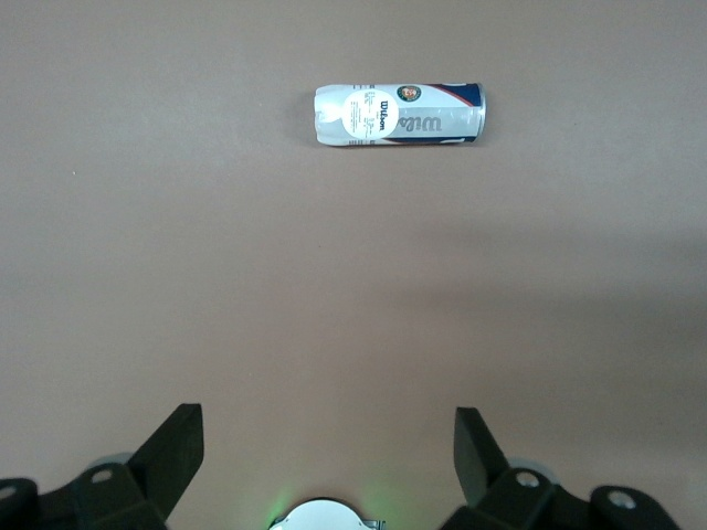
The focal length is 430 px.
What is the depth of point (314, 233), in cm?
63.3
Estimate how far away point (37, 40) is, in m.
0.574
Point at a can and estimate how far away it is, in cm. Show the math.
Pixel: (411, 113)
Opposite edges: (315, 114), (484, 114)
Size in the image = 484 - 315 = 169 px
Physical size: about 21.2 cm
Distance from the camera = focal length * physical size / size in the image = 430 * 21.2 / 169 = 53.9 cm
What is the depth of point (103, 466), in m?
0.108
